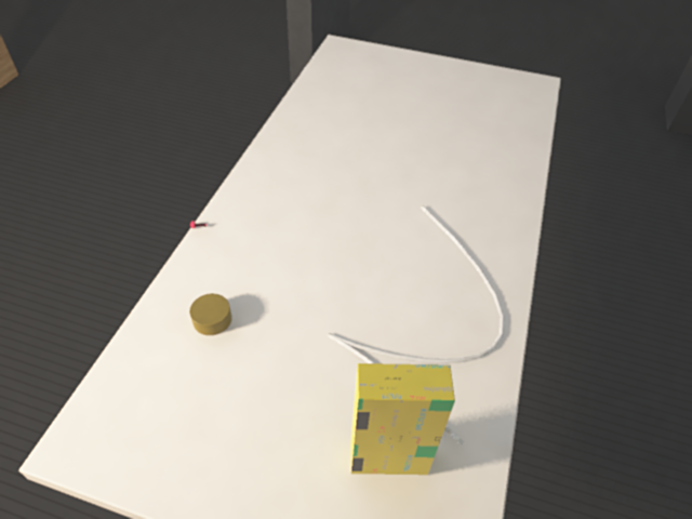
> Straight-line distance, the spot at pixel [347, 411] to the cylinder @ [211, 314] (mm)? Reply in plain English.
The estimated distance from the cylinder @ [211, 314] to the spot at pixel [347, 411] is 224 millimetres.
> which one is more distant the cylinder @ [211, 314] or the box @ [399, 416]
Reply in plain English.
Comparing the box @ [399, 416] and the cylinder @ [211, 314], the more distant object is the cylinder.
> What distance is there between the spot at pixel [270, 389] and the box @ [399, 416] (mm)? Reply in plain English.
The distance separating the spot at pixel [270, 389] and the box @ [399, 416] is roughly 231 millimetres.
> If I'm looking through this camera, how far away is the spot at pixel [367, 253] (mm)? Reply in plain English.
From where the picture was taken, the spot at pixel [367, 253] is about 869 millimetres away.
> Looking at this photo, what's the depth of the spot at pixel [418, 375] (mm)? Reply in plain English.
The camera sees the spot at pixel [418, 375] at a depth of 525 millimetres.
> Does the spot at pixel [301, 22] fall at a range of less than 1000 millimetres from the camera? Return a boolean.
false
